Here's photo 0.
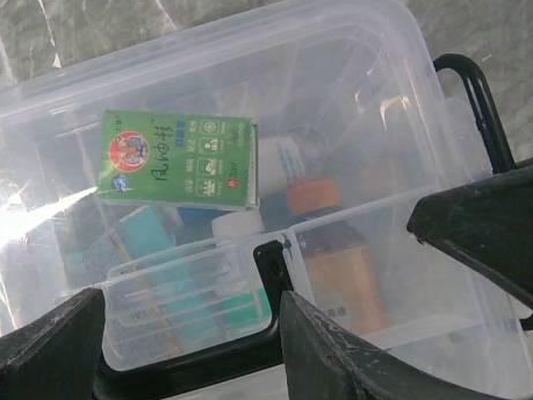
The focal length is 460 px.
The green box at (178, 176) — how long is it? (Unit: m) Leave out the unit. 0.057
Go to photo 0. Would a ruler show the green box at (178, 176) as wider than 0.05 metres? No
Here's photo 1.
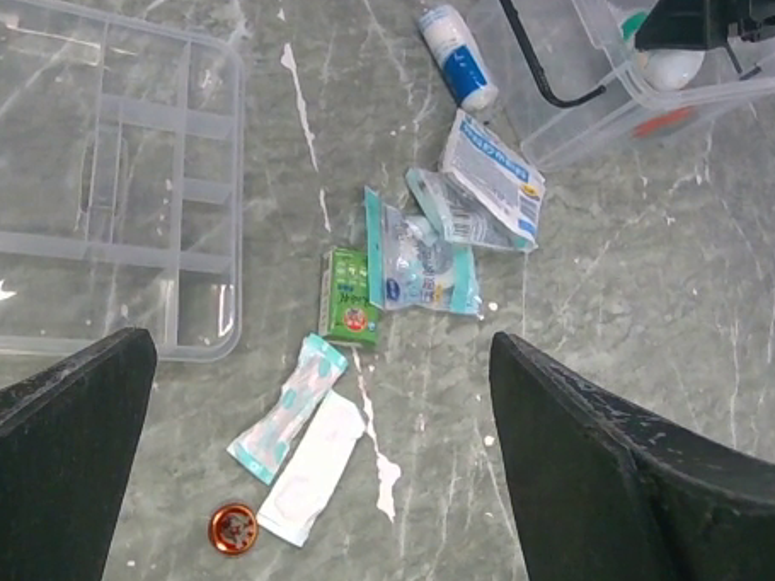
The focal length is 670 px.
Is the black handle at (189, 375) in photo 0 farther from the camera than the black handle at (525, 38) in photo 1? No
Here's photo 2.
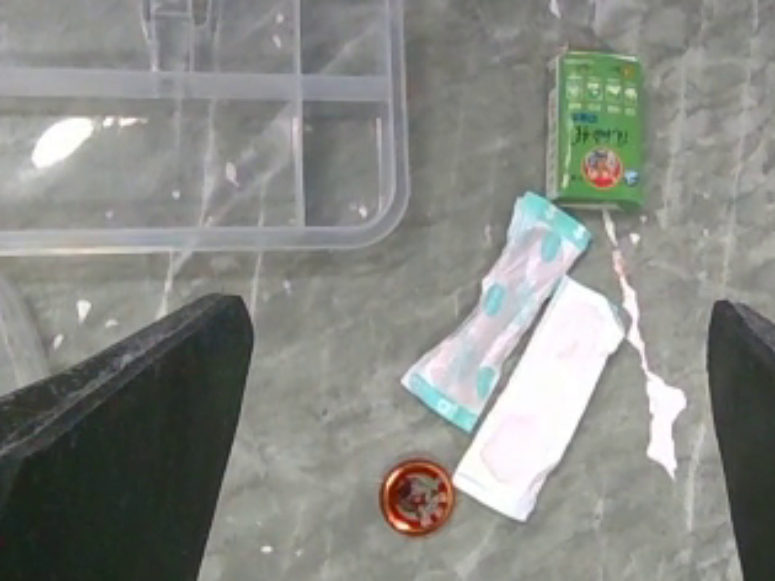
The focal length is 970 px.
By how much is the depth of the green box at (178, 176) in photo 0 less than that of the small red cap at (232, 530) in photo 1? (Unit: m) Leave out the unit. 0.187
